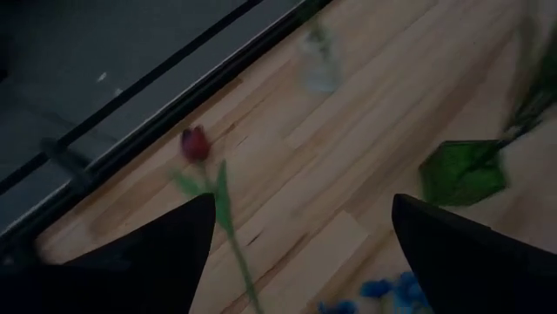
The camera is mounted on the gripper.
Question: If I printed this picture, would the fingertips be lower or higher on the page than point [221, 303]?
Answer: higher

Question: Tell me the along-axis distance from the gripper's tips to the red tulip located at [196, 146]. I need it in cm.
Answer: 24.9 cm

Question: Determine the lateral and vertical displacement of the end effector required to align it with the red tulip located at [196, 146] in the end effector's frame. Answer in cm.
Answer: left: 11.9 cm, then down: 5.3 cm

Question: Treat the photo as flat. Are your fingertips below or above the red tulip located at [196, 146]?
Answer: below

